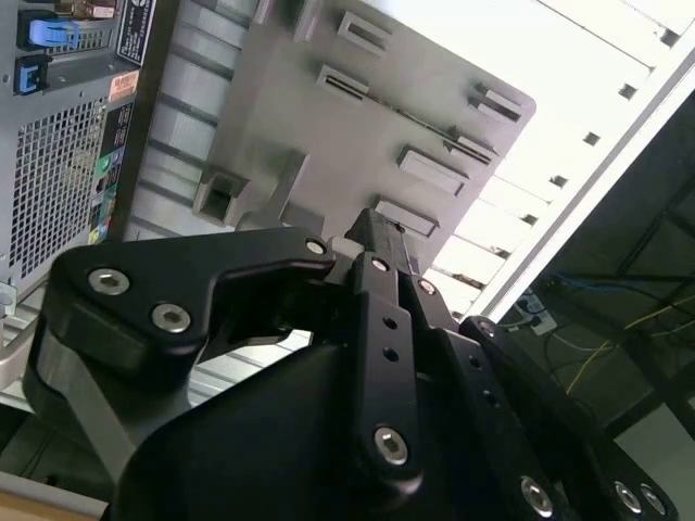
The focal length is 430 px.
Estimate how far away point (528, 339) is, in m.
1.454
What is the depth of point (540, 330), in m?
1.413
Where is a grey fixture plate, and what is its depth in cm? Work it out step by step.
Position in the image: (278, 113)
Edge pixels: (233, 77), (467, 209)
Size in the image = √((467 - 233)² + (209 - 77)²) = 269 px
Physical size ≈ 21.4 cm
Depth = focal length × physical size / size in the image = 430 × 21.4 / 269 = 34.2 cm
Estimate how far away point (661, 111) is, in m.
0.325
